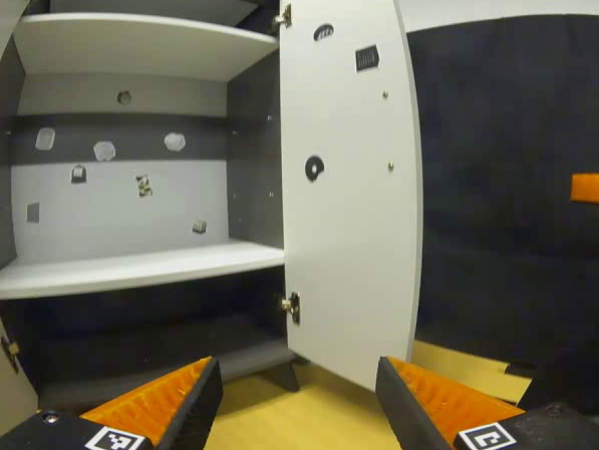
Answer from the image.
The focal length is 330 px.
**Question:** Would you say the spot at pixel column 209, row 160 is behind the spot at pixel column 197, row 391, depth-wise, from the camera's view?
**Answer:** Yes

**Question:** What depth would a depth sensor at the camera report for the spot at pixel column 455, row 277 in m? No need to be exact.
**Answer:** 1.10 m

**Question:** In this picture, how far from the camera is the spot at pixel column 22, row 279 in m? No need to be exact.
**Answer:** 0.32 m

**Question:** What is the depth value of the spot at pixel column 462, row 445 in m? No need to be exact.
**Answer:** 0.06 m

**Question:** how far the spot at pixel column 77, row 117 from the spot at pixel column 22, row 279
Measure in m. No need to be exact.
**Answer:** 0.38 m

